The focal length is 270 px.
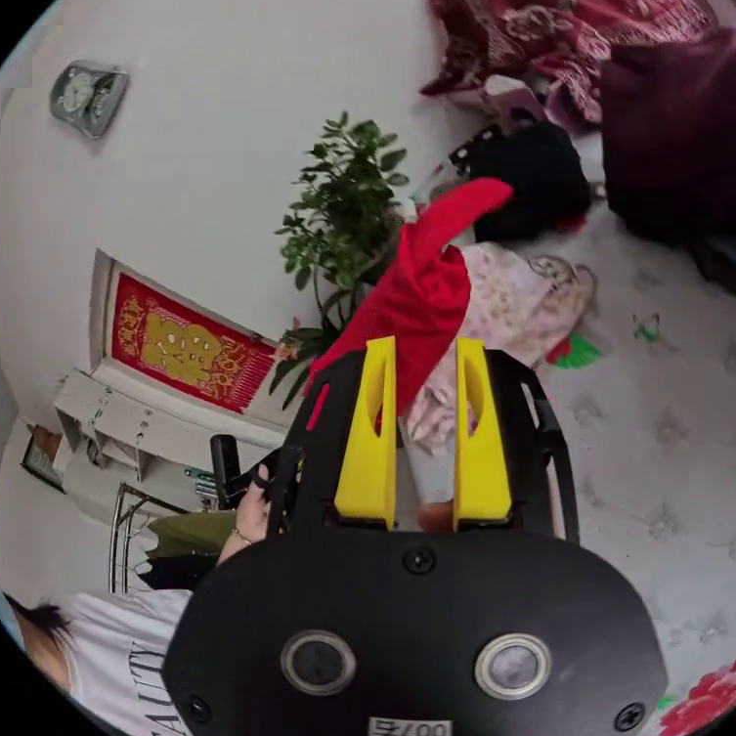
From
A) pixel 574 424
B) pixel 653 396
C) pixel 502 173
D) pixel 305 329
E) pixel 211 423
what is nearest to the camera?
pixel 653 396

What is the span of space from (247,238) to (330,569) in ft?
3.853

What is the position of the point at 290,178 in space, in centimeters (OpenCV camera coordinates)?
(-30.7, -68.0, 84.6)

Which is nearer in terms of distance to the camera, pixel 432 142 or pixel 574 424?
pixel 574 424

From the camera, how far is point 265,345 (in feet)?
4.810

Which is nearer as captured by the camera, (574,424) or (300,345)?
(574,424)

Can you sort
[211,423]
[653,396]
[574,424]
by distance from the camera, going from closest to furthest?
[653,396], [574,424], [211,423]

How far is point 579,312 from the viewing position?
33.8 cm

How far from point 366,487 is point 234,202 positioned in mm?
1158

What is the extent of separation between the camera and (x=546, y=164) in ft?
1.242

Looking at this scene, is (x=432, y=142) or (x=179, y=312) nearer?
(x=432, y=142)

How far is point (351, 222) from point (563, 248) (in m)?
0.481

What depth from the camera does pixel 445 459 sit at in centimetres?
44.6

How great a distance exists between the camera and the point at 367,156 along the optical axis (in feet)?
1.557

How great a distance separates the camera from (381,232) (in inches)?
25.20

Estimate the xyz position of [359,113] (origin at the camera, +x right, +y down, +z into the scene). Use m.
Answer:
(-0.066, -0.874, 0.705)

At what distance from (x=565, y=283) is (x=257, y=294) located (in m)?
1.138

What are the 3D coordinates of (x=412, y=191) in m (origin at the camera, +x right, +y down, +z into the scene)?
(0.150, -0.652, 0.874)

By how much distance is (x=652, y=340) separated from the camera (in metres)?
0.235

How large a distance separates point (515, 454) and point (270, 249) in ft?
3.797

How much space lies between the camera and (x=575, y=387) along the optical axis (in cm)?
31.6

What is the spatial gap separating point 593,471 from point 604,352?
0.550 ft

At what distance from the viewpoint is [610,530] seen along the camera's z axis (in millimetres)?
211
